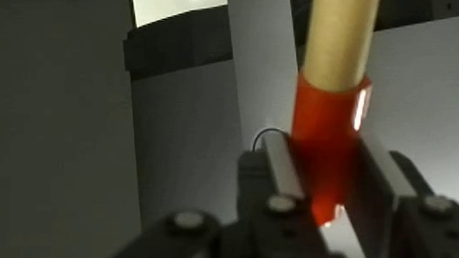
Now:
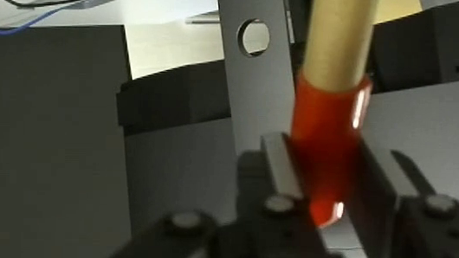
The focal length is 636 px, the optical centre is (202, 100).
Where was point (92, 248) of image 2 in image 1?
[98, 199]
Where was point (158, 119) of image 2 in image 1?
[164, 64]
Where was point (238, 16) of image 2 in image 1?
out of view
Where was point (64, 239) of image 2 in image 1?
[72, 190]
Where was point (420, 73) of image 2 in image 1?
[414, 12]
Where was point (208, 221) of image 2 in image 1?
on the gripper
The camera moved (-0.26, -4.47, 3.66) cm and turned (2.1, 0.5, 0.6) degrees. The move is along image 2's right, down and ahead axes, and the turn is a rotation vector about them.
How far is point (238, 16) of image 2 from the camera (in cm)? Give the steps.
Same point in image 1: out of view, so can't triangulate
Depth ≈ 68.5 cm
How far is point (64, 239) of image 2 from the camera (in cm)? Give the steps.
Same point in image 1: (72, 190)
Lens distortion: small
With the camera's turn undone = (72, 190) rotated by (-2.1, -0.5, -0.6) degrees = (66, 215)
Disparity in y = 215 - 239 = -24 px
Pixels from centre = 215 - 100 = 115 px
Depth = (focal length * move down - pixels from centre * move ahead) / disparity = (636 * (-4.47) - 115 * 3.66) / (-24) = (-2842.92 - 420.9) / (-24) = -3263.82 / (-24) = 136.0 cm
